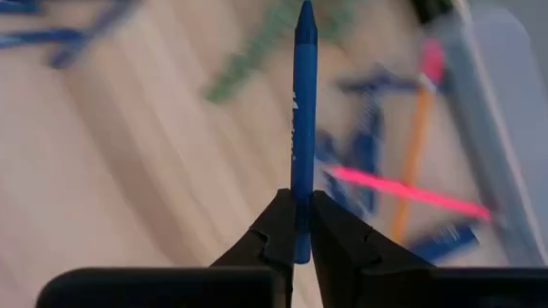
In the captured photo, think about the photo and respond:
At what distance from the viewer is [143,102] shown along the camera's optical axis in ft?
0.777

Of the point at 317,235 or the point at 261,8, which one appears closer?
the point at 317,235

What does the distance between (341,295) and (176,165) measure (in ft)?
0.653

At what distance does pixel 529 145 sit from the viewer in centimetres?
22.9

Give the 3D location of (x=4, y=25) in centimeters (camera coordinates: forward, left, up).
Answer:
(22.1, 19.6, 9.4)

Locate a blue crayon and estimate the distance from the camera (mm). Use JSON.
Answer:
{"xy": [302, 120], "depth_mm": 98}

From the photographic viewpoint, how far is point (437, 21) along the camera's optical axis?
0.231 m

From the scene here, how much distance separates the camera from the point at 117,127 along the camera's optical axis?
0.238 meters

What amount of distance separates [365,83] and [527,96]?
0.118 metres

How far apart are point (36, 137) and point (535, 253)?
402 millimetres

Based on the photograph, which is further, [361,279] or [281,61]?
[281,61]

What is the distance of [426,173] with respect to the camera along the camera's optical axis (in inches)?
10.36

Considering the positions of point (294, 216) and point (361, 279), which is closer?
point (361, 279)

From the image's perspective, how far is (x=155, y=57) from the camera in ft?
0.762

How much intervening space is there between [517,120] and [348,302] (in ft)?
0.764

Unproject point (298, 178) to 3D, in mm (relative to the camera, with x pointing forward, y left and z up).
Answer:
(100, -8, -8)

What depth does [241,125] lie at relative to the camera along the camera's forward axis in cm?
24.5

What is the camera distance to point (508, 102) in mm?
219
